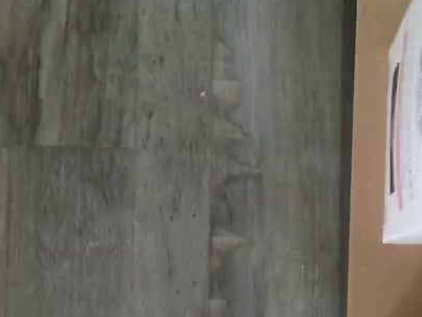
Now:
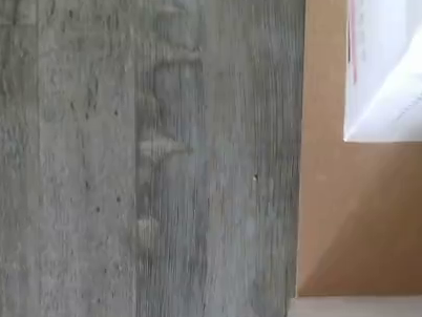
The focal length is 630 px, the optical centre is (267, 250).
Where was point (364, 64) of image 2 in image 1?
[412, 202]
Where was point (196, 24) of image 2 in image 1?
[258, 148]
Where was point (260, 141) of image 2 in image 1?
[308, 237]
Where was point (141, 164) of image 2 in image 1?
[213, 255]
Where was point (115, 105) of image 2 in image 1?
[194, 209]
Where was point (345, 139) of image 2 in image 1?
[384, 241]
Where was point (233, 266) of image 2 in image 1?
out of view
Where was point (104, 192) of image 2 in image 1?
[183, 277]
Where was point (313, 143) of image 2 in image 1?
[359, 244]
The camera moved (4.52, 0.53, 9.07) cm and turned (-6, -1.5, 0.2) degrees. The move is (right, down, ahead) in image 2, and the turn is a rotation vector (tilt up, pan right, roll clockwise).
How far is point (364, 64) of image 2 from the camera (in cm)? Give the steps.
In image 1: (412, 202)
Lens distortion: small
With the camera's turn undone = (412, 202) rotated by (6, 1.5, -0.2) degrees = (431, 134)
Parallax in y = 134 - 64 = 70 px
Pixels from centre = 134 - 250 = -116 px
Depth = (focal length * move down - pixels from centre * move ahead) / parallax = (630 * 0.53 - (-116) * 9.07) / 70 = (333.9 - (-1052.12)) / 70 = 1386.02 / 70 = 19.8 cm
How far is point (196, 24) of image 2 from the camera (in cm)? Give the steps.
In image 1: (258, 148)
Lens distortion: small
With the camera's turn undone = (258, 148) rotated by (6, 1.5, -0.2) degrees = (274, 79)
Parallax in x = 274 - 196 = 78 px
Pixels from centre = 274 - 267 = 7 px
Depth = (focal length * move right - pixels from centre * move ahead) / parallax = (630 * 4.52 - 7 * 9.07) / 78 = (2847.6 - 63.49) / 78 = 2784.11 / 78 = 35.7 cm
